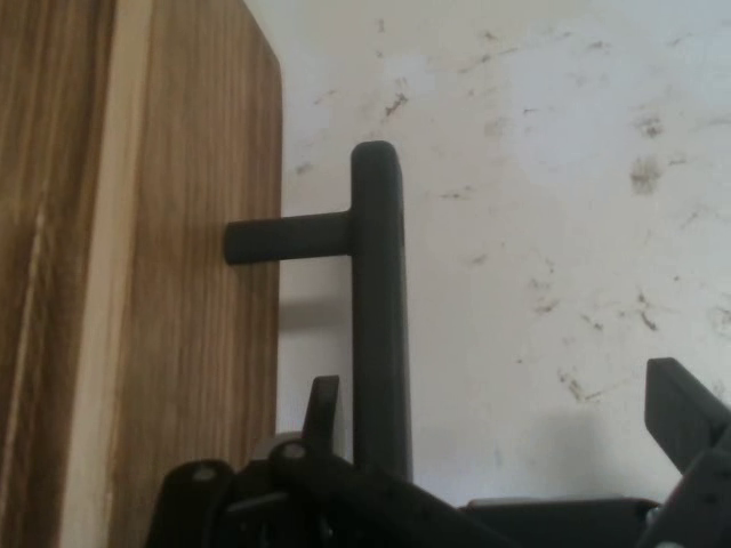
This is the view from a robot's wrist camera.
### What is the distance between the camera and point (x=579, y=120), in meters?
roughly 0.273 meters

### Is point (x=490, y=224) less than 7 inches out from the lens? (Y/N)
N

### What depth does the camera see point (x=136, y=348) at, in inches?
roughly 6.2 inches

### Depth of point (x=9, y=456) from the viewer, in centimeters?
roughly 13.3 centimeters

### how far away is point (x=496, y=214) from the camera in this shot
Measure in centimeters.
roughly 26.9 centimeters

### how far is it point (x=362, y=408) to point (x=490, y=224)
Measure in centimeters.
roughly 10.8 centimeters

